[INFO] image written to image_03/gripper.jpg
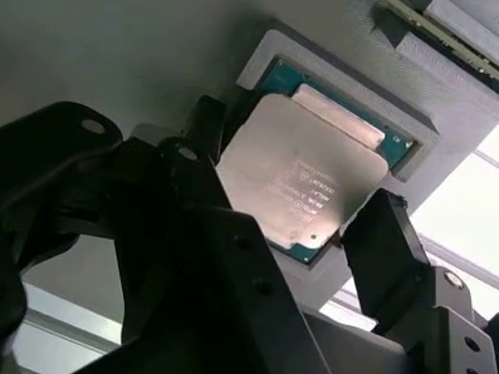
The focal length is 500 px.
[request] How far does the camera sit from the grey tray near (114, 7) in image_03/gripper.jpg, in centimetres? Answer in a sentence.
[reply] The camera is 13.7 cm from the grey tray near (114, 7) in image_03/gripper.jpg.
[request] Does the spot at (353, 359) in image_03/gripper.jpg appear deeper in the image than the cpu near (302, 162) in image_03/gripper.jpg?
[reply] no
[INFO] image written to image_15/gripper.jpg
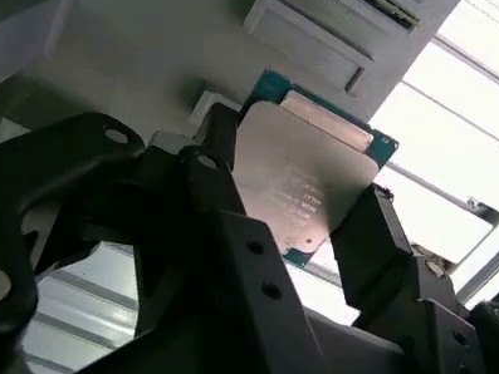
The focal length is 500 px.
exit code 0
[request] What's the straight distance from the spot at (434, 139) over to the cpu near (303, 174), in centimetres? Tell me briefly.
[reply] 13.0 cm or so.
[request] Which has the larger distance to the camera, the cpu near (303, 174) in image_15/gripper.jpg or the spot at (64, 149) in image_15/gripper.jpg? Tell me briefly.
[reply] Looks like the cpu near (303, 174) in image_15/gripper.jpg.
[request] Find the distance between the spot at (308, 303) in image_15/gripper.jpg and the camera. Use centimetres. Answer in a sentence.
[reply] It's about 30.3 cm away.
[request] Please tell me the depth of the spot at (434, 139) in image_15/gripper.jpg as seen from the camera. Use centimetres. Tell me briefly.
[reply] About 24.7 cm from the camera.
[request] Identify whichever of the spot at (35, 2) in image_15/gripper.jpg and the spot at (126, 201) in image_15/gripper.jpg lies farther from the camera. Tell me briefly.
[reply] The spot at (35, 2) in image_15/gripper.jpg, I'd say.
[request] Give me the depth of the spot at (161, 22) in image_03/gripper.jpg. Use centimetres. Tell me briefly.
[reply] About 13.8 cm.
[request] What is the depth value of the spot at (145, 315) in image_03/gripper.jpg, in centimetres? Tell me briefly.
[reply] Approximately 9.4 cm.
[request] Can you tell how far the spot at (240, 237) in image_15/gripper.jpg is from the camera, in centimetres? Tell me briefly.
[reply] Close to 8.5 cm.
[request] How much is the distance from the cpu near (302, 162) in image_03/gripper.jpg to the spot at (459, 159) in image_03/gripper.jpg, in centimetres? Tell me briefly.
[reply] Around 5.2 cm, point to point.
